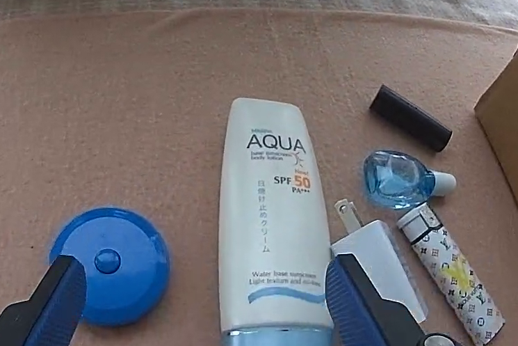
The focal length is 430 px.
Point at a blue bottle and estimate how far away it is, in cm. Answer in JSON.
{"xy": [398, 179], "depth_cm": 19.6}
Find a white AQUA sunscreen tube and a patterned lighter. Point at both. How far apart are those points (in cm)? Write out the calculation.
White AQUA sunscreen tube: pixel (274, 237), depth ≈ 16.1 cm
Patterned lighter: pixel (453, 276), depth ≈ 17.6 cm
Difference in the image plane ≈ 9.7 cm
Depth difference = 17.6 − 16.1 = 1.5 cm
Straight-line distance = √(difference in the image plane² + depth difference²) = √(9.7² + 1.5²) = 9.8 cm
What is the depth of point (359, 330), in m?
0.086
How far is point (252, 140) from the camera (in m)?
0.189
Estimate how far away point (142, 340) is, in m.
0.159
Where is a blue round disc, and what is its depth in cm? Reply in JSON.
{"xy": [112, 266], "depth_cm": 16.1}
